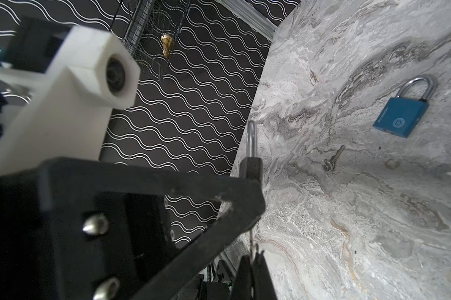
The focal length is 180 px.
Input: If you kept only the pixel columns with index above width / 2, would the padlock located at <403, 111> still be visible? Return JSON.
Output: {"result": "yes"}
Input: If one person said the padlock is left of the small silver key located at <328, 166> and another said the small silver key located at <328, 166> is left of the padlock, which claim would be wrong, the second claim or the first claim? Return JSON.
Output: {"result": "the first claim"}
Input: Which image direction, left or right, takes a centred tool away from the small silver key located at <328, 166>? Return JSON.
Output: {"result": "left"}
